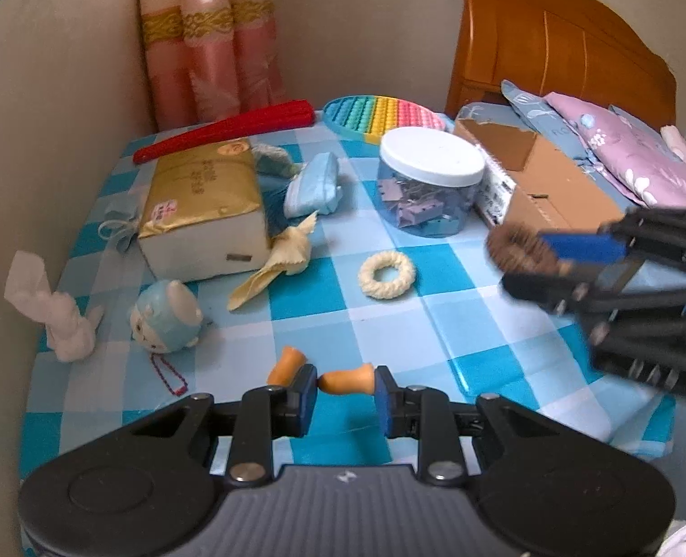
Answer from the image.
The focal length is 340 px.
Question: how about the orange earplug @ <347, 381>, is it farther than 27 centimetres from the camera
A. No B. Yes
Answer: A

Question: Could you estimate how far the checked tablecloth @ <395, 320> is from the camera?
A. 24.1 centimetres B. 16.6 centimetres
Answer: A

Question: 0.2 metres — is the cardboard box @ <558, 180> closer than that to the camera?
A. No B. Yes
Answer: A

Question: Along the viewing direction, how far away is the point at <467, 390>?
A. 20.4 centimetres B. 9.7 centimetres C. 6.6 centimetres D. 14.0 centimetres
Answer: A

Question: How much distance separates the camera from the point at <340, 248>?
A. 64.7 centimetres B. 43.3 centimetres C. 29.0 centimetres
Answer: C

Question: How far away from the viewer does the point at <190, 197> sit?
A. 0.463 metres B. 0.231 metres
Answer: B

